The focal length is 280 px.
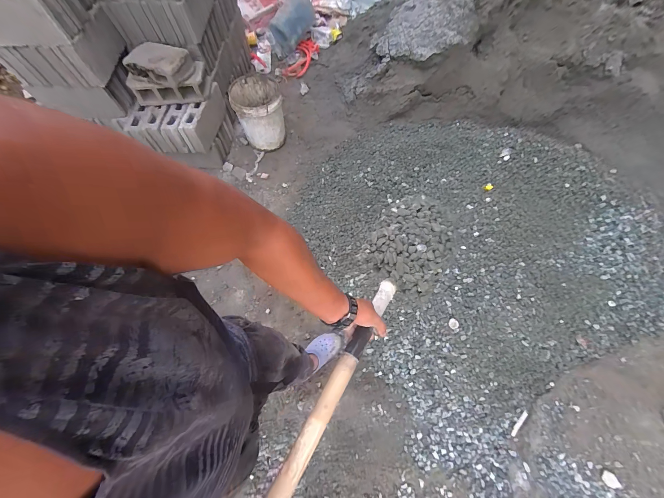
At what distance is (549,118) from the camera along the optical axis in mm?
1768

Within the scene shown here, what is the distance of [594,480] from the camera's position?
3.357 feet

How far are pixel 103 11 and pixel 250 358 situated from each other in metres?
1.583

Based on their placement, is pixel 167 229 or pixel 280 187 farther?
pixel 280 187

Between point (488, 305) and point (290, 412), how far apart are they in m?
1.006

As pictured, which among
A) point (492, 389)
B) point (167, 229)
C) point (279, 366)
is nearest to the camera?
point (167, 229)

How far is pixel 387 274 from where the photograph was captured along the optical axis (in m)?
0.687

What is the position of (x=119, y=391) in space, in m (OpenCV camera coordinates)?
(-0.139, 0.093, 0.182)

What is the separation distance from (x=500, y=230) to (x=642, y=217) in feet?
2.032

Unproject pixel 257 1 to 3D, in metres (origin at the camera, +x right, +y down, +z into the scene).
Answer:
(-0.564, -1.866, 2.100)

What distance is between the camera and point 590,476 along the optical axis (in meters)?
1.028

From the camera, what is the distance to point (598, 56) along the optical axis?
5.272ft

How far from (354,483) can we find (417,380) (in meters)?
0.493

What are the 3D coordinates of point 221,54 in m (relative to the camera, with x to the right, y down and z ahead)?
(-0.635, -1.119, 1.605)

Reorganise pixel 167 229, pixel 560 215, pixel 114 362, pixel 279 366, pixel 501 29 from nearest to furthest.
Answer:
1. pixel 114 362
2. pixel 167 229
3. pixel 279 366
4. pixel 560 215
5. pixel 501 29

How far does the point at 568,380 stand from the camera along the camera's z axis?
116.5cm

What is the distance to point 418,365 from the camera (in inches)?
50.09

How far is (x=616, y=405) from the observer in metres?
1.088

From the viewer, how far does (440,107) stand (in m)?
1.839

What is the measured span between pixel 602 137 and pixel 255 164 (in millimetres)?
2175

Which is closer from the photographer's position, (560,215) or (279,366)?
(279,366)

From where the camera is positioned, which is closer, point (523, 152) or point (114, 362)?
point (114, 362)

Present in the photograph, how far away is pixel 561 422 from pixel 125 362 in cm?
150.5
